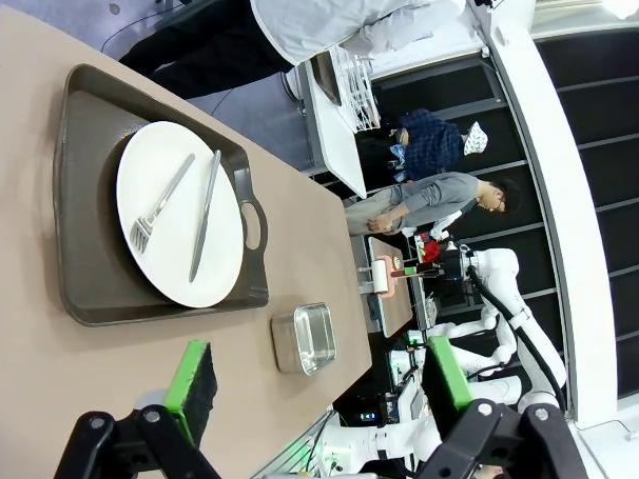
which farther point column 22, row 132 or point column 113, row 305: Point column 113, row 305
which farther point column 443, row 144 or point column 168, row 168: Point column 443, row 144
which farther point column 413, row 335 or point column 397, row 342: Point column 413, row 335
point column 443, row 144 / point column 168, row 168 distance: 266 centimeters
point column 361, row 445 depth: 102 centimeters
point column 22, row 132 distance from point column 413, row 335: 281 centimeters
